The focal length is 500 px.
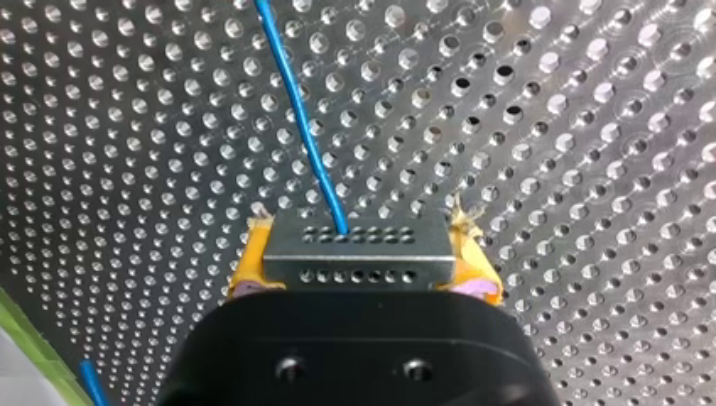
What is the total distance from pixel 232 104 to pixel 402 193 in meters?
0.106

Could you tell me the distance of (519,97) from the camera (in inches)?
9.32

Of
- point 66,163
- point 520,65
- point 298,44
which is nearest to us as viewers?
point 520,65

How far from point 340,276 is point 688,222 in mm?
214

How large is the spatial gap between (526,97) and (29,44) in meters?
0.278

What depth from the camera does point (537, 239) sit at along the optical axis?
277mm

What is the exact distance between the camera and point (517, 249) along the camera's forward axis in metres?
0.283

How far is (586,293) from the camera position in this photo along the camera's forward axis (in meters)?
0.288

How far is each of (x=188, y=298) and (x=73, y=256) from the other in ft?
0.311

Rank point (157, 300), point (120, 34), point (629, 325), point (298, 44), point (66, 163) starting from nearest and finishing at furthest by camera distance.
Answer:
point (298, 44) → point (120, 34) → point (629, 325) → point (66, 163) → point (157, 300)

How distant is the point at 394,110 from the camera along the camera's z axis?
0.256 m

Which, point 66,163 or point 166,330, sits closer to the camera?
point 66,163

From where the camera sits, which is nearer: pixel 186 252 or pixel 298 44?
pixel 298 44

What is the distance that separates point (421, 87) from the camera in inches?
9.68

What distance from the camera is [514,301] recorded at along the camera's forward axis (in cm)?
30.4

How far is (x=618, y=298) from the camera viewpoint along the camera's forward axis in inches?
11.19

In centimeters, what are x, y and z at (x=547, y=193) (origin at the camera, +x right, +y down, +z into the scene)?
(9.8, -0.8, 26.0)

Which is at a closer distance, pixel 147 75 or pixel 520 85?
pixel 520 85

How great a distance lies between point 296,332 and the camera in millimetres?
80

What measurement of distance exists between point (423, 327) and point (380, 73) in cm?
18.8

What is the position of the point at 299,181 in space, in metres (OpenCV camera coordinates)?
(-0.033, -0.016, 0.296)

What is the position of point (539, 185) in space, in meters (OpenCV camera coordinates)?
(0.093, -0.012, 0.259)
